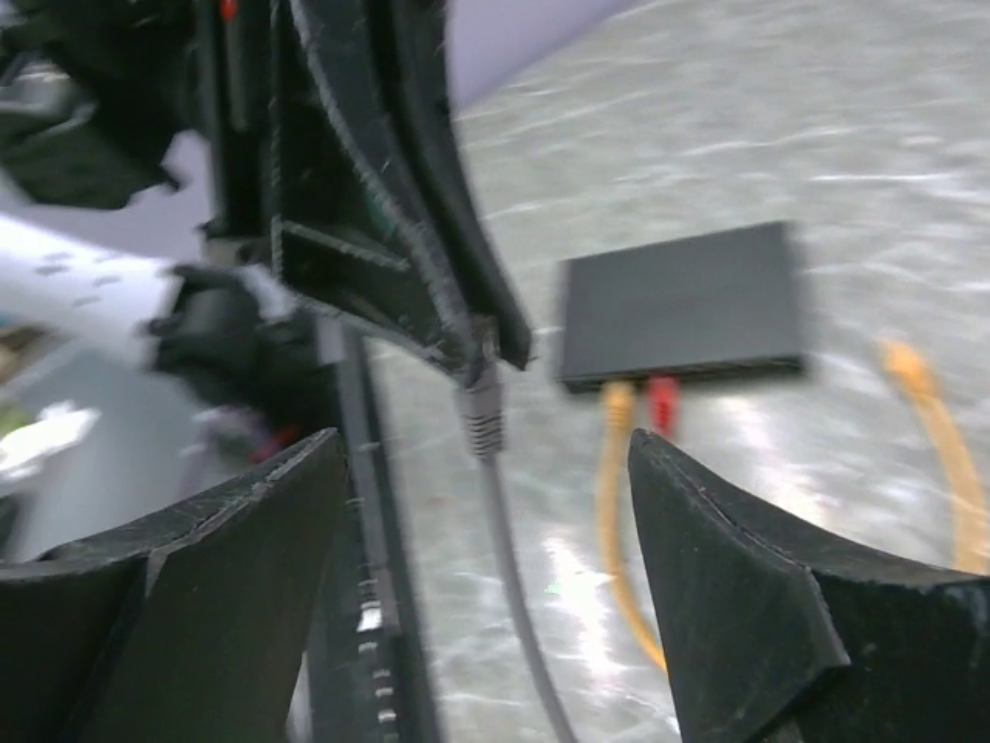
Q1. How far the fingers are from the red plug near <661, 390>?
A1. 25.3 cm

